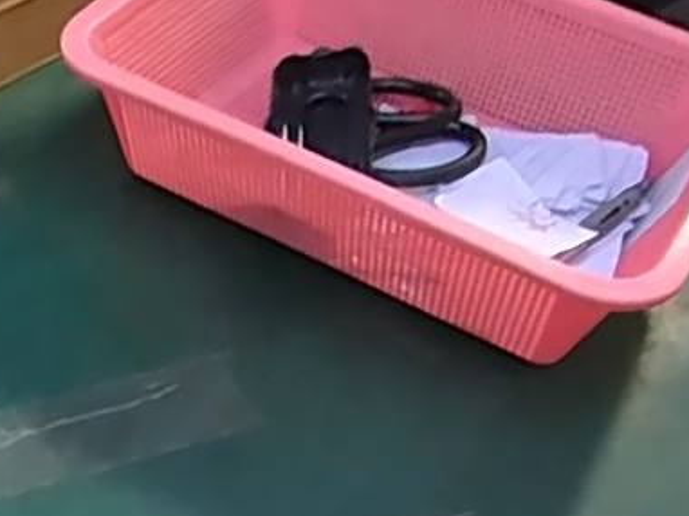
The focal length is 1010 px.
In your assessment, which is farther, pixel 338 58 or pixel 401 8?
pixel 401 8

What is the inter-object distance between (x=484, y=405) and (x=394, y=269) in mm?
74

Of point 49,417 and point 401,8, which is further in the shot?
point 401,8

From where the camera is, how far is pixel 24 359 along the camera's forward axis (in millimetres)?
435

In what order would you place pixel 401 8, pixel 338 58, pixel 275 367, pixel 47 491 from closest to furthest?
pixel 47 491, pixel 275 367, pixel 338 58, pixel 401 8

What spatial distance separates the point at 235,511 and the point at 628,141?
30.7cm

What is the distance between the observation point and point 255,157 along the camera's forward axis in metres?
0.45

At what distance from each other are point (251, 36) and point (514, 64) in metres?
0.15

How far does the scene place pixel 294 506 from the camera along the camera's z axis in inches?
15.61

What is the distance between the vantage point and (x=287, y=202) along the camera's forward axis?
467 millimetres

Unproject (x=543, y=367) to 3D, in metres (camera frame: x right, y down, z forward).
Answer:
(0.090, 0.050, 0.465)

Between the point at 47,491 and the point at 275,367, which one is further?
the point at 275,367

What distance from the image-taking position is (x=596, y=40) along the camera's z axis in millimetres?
557

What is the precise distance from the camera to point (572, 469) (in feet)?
1.44

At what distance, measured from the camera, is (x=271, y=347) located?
45.5 cm

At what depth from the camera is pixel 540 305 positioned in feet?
1.41

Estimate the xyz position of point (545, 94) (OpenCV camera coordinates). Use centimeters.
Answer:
(11.1, -9.0, 58.9)

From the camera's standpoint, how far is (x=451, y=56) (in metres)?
0.61

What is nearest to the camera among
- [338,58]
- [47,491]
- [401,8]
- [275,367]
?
[47,491]

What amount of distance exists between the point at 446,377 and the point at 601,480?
0.259 ft

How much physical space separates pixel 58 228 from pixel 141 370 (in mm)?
103

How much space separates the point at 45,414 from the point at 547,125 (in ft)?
1.09

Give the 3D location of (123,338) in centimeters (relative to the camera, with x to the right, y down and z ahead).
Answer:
(-10.1, 3.6, 45.2)
